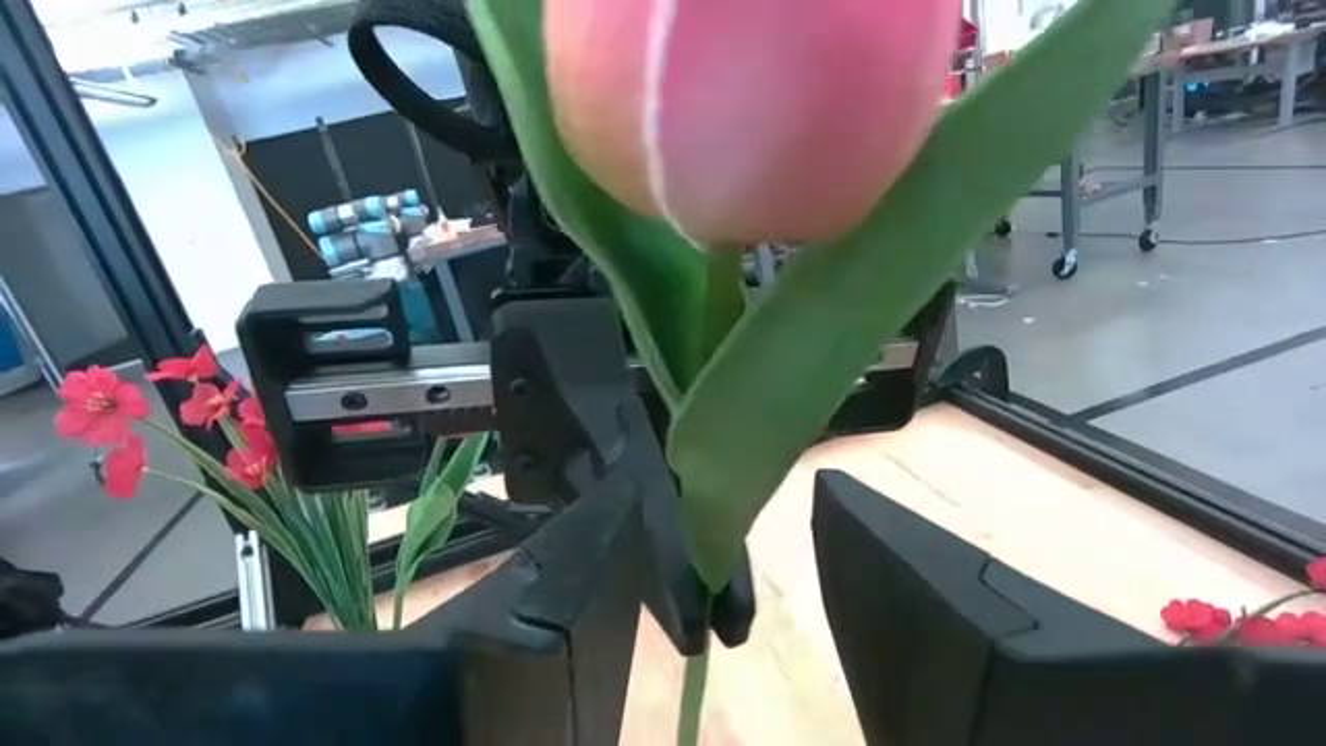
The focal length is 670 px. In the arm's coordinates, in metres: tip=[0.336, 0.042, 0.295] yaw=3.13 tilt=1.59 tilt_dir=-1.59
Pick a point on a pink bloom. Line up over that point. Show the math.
Pink bloom: at (104, 400)
Spot straight below the gripper: below the image
Error right in the image ≈ -0.257 m
Error up in the image ≈ 0.169 m
Image right, in the arm's axes = (cos(yaw), sin(yaw)) = (cos(3.13), sin(3.13)) = (-1.000, 0.012)
Image up, in the arm's axes = (-sin(yaw), cos(yaw)) = (-0.012, -1.000)
Move = error right * image right + error up * image up = -0.257 * (-1.000, 0.012) + 0.169 * (-0.012, -1.000) = (0.255, -0.172) m
Target = tip + move = (0.336, 0.042) + (0.255, -0.172) = (0.591, -0.130) m
Length of the move = sqrt(0.255^2 + (-0.172)^2) = 0.308 m
Lined up already (within 0.02 m)? 0.308 >= 0.02, so no
